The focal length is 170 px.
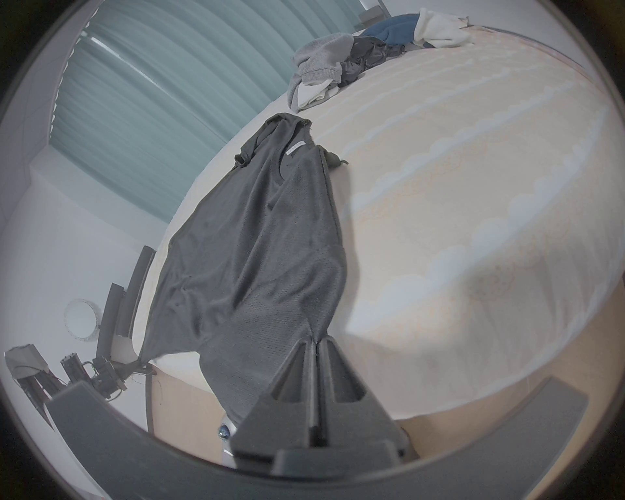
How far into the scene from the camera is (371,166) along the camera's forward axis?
0.438ft

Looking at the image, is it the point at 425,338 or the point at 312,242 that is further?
the point at 312,242

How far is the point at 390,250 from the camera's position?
95 millimetres

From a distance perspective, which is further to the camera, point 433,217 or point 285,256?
point 285,256

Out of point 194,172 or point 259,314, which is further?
point 194,172

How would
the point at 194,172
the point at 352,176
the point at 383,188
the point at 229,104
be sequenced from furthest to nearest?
the point at 194,172, the point at 229,104, the point at 352,176, the point at 383,188

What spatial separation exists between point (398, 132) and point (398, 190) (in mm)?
79

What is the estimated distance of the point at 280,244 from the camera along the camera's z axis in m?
0.140

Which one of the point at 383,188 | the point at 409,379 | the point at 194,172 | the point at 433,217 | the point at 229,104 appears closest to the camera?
the point at 409,379

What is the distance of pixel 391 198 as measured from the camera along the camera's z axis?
0.109 m

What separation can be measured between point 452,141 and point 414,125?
48 mm

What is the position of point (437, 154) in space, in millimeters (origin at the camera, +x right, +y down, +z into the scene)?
(95, -73, 99)

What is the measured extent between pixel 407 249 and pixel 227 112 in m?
1.824

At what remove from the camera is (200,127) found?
1199mm

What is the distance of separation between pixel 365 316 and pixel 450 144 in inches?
5.62

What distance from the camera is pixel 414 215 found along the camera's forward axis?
0.094 m

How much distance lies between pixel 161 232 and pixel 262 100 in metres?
2.195

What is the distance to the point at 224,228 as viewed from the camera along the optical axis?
24.0cm

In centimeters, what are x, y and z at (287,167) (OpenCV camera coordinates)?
(-3.2, -11.0, 21.1)

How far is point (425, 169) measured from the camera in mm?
101

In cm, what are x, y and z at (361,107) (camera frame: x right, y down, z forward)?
(7.2, -20.6, 19.3)

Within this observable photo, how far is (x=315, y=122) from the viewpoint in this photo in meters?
0.253
